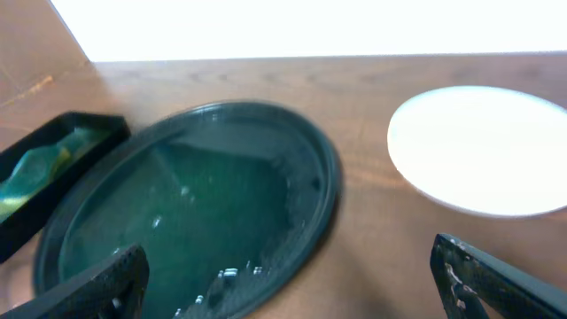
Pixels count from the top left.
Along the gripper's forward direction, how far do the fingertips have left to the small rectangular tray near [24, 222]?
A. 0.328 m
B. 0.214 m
B
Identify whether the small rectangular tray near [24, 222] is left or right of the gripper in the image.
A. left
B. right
A
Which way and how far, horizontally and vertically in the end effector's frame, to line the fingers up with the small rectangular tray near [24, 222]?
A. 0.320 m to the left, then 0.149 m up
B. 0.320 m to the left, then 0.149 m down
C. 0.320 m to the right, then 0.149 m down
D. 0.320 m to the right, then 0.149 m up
B
